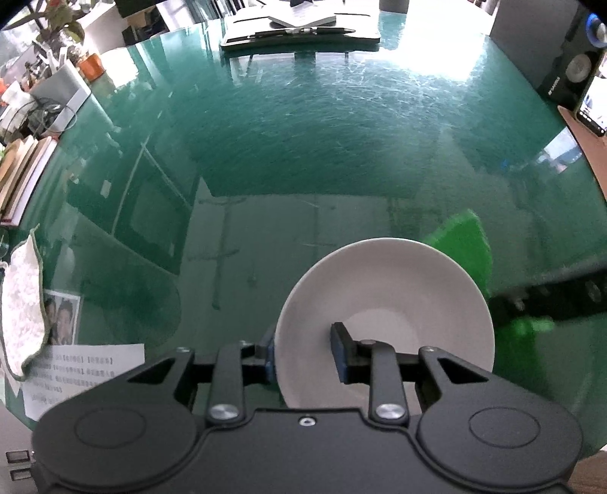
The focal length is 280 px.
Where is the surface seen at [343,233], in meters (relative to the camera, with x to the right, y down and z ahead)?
(0.025, -0.021, 0.201)

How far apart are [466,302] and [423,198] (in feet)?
0.357

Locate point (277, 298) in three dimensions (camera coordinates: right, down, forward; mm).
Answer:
(-20, 24, 187)

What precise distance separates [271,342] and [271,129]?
20.0cm

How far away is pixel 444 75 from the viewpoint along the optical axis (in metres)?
0.268

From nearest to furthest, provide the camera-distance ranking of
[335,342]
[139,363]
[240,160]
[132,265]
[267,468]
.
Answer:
[267,468] < [335,342] < [139,363] < [132,265] < [240,160]

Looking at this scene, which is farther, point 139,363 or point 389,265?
point 139,363

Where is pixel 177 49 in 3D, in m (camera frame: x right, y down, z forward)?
(-0.216, -0.352, 0.328)

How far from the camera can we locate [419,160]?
0.221 m

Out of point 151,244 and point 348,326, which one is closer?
point 348,326

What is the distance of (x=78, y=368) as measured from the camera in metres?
0.173

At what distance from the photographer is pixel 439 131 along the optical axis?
0.233 meters

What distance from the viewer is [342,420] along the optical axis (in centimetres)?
5.7

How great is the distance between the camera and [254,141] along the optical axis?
236 mm

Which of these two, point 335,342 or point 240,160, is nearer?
point 335,342

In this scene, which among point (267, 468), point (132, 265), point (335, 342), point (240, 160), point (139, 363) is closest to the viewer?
point (267, 468)

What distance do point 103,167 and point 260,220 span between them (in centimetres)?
21.7

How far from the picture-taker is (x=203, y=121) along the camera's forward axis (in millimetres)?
251

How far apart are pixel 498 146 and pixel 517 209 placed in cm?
7.8

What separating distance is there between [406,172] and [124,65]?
523 mm

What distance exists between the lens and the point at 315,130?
236mm

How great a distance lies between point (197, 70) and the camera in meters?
0.292

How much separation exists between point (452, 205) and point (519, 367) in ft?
0.462
